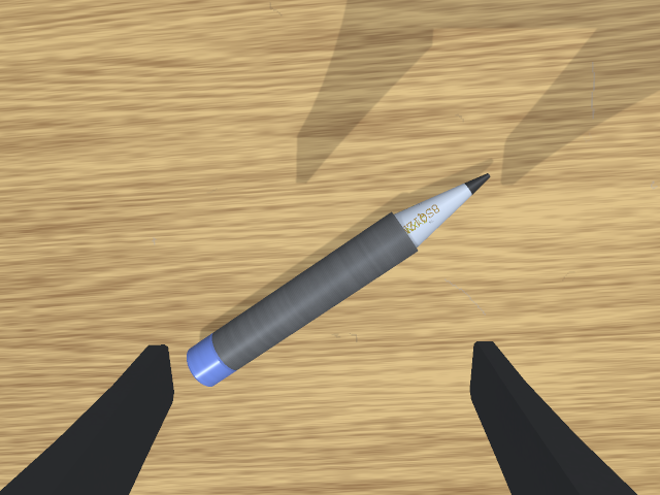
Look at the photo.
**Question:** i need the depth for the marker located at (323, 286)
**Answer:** The estimated depth of the marker located at (323, 286) from the camera is 17.4 cm.

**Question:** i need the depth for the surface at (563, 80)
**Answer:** The estimated depth of the surface at (563, 80) from the camera is 17.6 cm.

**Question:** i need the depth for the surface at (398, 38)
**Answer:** The estimated depth of the surface at (398, 38) from the camera is 17.6 cm.

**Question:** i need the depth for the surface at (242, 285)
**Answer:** The estimated depth of the surface at (242, 285) from the camera is 19.4 cm.

